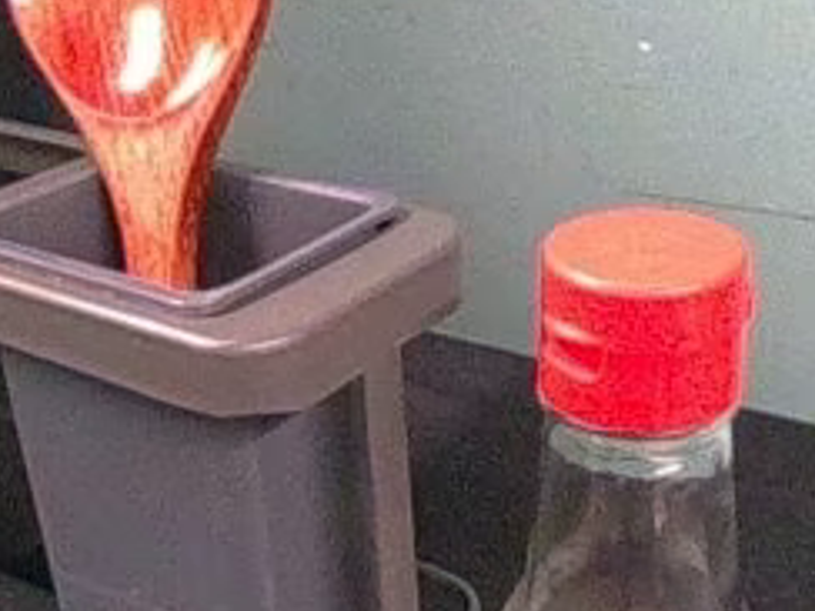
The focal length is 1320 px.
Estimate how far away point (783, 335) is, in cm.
77.1
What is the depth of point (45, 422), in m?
0.239
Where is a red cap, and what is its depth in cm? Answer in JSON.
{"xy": [642, 348], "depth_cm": 17.4}
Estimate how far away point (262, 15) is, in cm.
22.8
